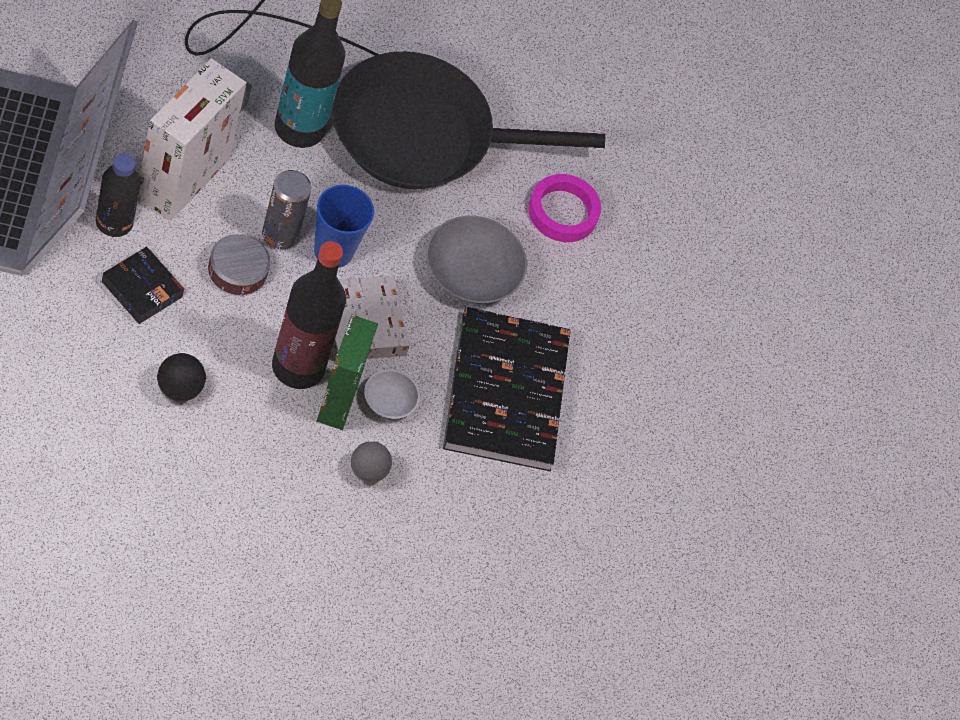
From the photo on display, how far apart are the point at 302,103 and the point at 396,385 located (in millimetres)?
434

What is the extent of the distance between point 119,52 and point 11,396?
506 mm

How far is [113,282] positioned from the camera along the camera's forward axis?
404.2cm

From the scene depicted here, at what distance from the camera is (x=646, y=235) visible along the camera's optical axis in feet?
14.09

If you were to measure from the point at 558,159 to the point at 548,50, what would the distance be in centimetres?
20.0

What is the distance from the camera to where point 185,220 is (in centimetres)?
414.7

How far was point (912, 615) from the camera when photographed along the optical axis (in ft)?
13.30

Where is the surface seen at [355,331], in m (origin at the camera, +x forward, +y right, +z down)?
(3.922, -0.168, -0.038)

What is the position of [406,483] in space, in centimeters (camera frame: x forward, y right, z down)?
(400.2, -10.1, 17.0)

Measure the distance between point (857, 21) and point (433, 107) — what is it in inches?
28.68

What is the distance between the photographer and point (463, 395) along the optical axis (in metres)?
4.07

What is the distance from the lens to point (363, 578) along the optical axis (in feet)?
12.85

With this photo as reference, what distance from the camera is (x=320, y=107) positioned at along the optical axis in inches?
164.15

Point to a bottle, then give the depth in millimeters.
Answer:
(311,80), 4108 millimeters

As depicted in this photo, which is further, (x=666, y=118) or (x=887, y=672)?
(x=666, y=118)

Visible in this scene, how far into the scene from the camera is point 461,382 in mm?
4077

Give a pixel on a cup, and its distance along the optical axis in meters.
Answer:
(342,219), 4.152 meters

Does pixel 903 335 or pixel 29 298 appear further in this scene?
pixel 903 335

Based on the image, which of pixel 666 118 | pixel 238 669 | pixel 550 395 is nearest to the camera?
pixel 238 669
